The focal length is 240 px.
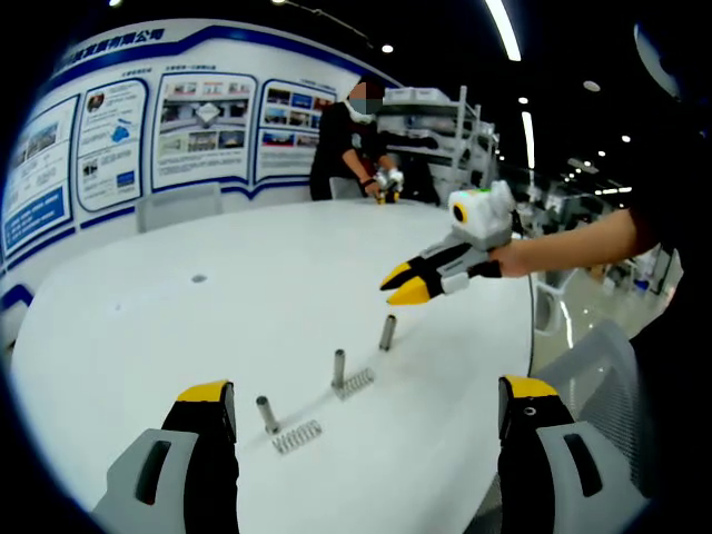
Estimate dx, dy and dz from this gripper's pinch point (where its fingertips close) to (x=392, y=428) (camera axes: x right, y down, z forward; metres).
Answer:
(0.029, 0.112, 0.099)

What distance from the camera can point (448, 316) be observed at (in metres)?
0.42

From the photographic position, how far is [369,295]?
1.520 feet

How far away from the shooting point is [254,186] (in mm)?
2076

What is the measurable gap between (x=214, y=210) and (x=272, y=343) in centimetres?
89.6

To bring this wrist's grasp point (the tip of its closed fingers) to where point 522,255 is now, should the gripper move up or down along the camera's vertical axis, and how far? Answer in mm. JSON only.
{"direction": "up", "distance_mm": 81}

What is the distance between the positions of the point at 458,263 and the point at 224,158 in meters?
2.24

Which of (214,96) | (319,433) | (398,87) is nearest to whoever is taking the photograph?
(319,433)

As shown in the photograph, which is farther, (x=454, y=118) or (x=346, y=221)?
(x=454, y=118)

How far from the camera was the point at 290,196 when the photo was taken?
8.032 ft

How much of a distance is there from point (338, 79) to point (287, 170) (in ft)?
4.43

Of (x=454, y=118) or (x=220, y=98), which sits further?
(x=454, y=118)

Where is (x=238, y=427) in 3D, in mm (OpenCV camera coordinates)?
(-131, 165, 185)

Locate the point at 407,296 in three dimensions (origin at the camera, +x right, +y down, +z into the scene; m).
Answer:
(0.053, 0.028, 0.271)

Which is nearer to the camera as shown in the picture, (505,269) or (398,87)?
(505,269)

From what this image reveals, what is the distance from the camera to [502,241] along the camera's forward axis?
0.25 meters

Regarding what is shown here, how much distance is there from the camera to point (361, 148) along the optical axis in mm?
1406

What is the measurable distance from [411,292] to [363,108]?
55.81 inches

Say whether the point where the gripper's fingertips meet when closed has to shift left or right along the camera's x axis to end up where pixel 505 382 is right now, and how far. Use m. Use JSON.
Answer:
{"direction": "right", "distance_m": 0.065}

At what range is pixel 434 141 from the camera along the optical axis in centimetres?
207.2

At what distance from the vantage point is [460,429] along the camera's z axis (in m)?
0.21

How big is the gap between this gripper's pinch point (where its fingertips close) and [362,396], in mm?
164

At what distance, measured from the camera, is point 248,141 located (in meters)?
1.81

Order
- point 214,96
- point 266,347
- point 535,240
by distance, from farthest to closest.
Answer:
point 214,96 → point 266,347 → point 535,240

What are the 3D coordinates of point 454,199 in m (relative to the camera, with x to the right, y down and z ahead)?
(0.115, -0.091, 0.268)

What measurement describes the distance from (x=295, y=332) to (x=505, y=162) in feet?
17.95

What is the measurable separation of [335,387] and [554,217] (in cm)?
548.3
